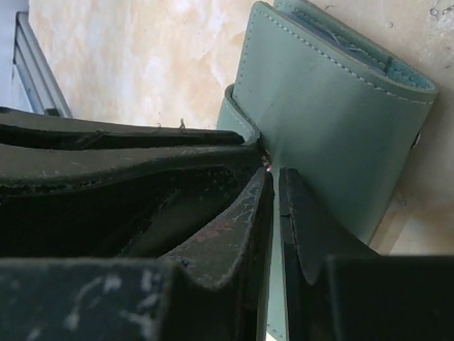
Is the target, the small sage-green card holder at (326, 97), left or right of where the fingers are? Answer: right
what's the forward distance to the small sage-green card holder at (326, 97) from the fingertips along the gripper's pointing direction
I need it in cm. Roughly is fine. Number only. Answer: 1
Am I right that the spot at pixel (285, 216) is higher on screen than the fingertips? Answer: no
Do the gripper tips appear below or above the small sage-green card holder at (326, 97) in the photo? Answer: below
